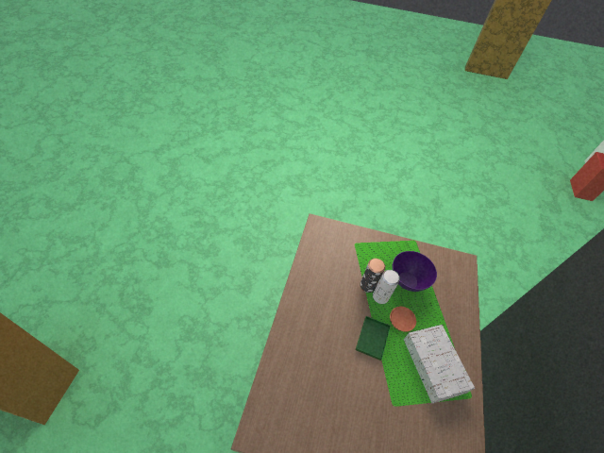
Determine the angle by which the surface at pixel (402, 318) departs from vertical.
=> 90 degrees
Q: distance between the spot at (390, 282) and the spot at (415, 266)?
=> 8.5 in
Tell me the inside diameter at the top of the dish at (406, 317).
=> 3.1 in
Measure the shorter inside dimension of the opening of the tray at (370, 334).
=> 3.0 in
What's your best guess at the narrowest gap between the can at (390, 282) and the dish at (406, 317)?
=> 1.2 in
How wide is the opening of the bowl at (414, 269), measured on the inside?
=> 5.5 in
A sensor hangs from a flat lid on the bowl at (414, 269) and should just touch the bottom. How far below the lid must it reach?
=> 2.9 in
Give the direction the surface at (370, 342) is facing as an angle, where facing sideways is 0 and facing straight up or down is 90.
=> 90 degrees
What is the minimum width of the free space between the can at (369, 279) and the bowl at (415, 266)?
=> 1.7 in
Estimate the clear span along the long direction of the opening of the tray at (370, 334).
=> 4.2 in
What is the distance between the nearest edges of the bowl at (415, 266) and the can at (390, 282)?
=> 0.8 in
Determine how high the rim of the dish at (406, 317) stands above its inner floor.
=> 0.4 in
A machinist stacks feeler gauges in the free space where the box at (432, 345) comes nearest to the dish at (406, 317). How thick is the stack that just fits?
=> 0.7 in
